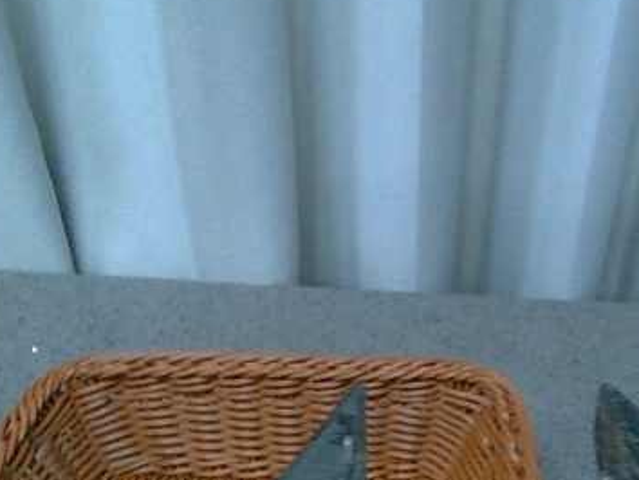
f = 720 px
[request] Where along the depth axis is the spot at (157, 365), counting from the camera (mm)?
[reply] 373 mm
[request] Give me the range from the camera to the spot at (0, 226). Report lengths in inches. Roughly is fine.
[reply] 22 in
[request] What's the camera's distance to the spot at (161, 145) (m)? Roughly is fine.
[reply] 0.50 m
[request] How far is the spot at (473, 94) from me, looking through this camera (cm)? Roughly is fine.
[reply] 49 cm
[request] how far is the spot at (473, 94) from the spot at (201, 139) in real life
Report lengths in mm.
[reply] 185 mm
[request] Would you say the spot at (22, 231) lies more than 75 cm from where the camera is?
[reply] no
